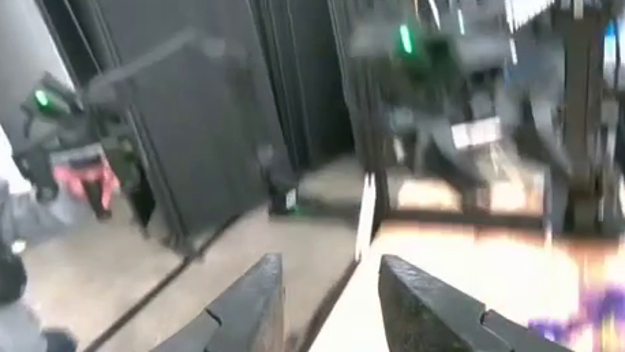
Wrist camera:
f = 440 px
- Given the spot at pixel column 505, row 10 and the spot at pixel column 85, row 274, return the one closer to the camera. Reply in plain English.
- The spot at pixel column 505, row 10 is nearer the lens.
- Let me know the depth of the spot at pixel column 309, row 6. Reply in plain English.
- I'd estimate 2673mm.
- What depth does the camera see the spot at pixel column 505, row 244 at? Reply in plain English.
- About 802mm from the camera.
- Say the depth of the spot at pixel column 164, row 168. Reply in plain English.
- The camera is 2550mm from the spot at pixel column 164, row 168.
